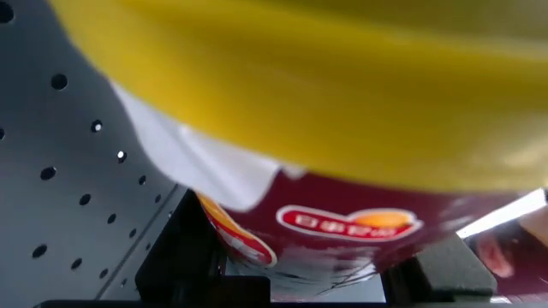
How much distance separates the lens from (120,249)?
0.16m

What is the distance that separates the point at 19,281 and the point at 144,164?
6.8cm

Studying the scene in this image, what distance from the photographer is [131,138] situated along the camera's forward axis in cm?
13.5

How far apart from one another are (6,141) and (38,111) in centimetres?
1.3

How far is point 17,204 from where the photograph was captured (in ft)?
0.31

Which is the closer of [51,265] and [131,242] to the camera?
[51,265]

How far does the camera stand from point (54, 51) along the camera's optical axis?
8.9 cm

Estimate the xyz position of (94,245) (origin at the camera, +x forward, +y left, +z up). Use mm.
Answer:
(136, 88, -43)

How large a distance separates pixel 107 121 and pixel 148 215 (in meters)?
0.07

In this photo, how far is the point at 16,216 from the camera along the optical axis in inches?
3.76

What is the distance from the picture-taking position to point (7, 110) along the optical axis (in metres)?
0.08

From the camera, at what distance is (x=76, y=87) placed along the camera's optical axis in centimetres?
10.0

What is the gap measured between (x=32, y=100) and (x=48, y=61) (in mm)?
14

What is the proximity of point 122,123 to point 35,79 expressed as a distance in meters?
0.04

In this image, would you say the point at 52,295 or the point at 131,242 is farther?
the point at 131,242

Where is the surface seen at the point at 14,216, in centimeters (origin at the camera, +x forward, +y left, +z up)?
(9.5, 8.9, -2.0)

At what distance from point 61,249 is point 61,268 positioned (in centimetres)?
1.0

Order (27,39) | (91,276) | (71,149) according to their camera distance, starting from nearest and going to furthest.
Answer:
(27,39)
(71,149)
(91,276)

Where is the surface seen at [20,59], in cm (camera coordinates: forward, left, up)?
(8.1, 7.4, 2.9)

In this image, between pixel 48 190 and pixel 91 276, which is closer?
pixel 48 190

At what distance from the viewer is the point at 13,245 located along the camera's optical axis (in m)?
0.10

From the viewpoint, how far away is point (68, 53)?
9.3cm

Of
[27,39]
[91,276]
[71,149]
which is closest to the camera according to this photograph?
[27,39]
